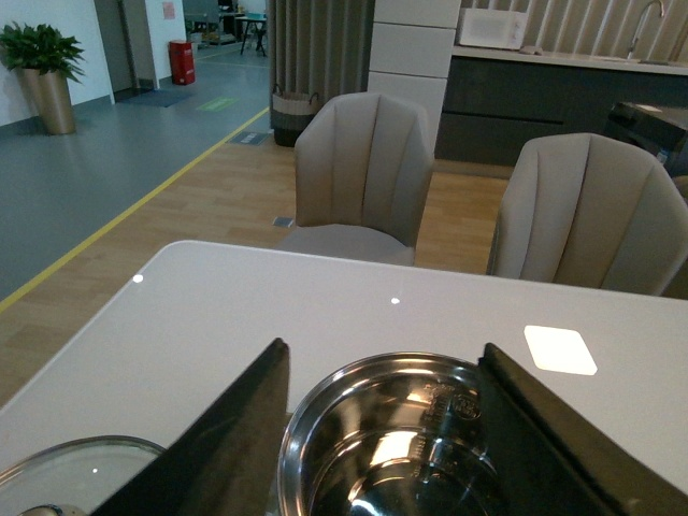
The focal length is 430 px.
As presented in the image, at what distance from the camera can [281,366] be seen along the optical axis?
8.9 centimetres

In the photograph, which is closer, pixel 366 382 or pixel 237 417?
pixel 237 417

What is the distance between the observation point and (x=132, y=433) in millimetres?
482

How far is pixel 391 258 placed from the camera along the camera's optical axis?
1.390 m

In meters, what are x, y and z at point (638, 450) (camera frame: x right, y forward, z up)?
(0.343, 0.493, -0.217)

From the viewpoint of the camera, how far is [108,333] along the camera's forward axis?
0.624m

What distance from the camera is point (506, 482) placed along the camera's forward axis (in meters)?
0.085

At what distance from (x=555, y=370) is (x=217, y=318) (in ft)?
1.645

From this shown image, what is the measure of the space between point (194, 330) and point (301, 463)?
0.375 m

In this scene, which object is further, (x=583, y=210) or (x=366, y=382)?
(x=583, y=210)

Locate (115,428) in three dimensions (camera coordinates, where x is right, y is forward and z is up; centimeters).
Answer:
(-26.0, 48.7, -18.8)

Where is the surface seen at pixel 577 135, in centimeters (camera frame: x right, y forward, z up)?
(55.7, 100.7, 30.2)

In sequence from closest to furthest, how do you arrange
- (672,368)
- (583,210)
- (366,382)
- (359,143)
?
(366,382), (672,368), (583,210), (359,143)

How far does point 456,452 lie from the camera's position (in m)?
0.395

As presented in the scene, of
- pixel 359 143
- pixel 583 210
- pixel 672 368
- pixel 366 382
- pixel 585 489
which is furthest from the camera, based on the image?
pixel 359 143

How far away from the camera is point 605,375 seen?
595 millimetres

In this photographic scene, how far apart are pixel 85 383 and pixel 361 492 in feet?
1.260

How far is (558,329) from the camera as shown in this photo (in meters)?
0.678

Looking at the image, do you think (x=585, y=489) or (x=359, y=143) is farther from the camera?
(x=359, y=143)

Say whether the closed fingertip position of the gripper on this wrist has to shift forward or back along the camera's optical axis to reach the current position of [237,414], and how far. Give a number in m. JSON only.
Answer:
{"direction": "back", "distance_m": 0.029}

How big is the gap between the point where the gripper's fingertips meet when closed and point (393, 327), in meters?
0.573

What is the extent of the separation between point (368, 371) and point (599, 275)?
939 millimetres

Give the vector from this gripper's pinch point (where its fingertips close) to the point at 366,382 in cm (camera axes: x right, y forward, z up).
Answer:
(1.1, 27.1, -8.1)

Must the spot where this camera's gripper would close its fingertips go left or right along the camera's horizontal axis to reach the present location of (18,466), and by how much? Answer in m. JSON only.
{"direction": "left", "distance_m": 0.342}

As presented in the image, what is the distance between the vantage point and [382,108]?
128.7cm

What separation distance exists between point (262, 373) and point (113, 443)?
1.579ft

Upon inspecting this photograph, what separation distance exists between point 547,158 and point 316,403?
906 mm
